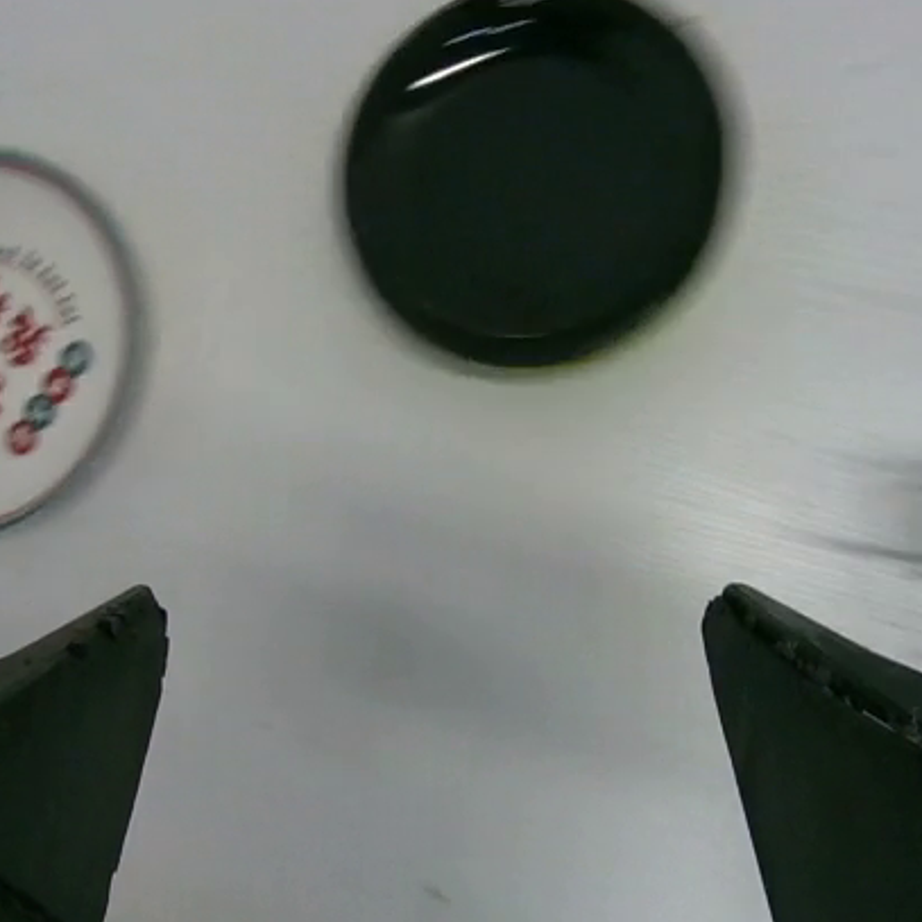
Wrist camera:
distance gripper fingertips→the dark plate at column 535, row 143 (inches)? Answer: 9.7 inches
